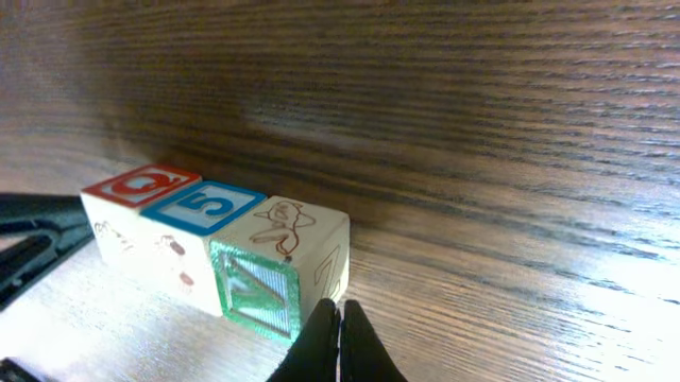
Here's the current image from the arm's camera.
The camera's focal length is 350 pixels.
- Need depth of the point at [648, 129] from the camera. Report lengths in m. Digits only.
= 0.067
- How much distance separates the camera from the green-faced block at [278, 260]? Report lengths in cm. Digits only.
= 8.7
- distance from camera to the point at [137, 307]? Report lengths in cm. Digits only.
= 20.7
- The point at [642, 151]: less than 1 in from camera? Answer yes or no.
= No
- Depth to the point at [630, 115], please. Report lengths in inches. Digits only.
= 2.7
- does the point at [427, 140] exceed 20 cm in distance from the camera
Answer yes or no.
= No
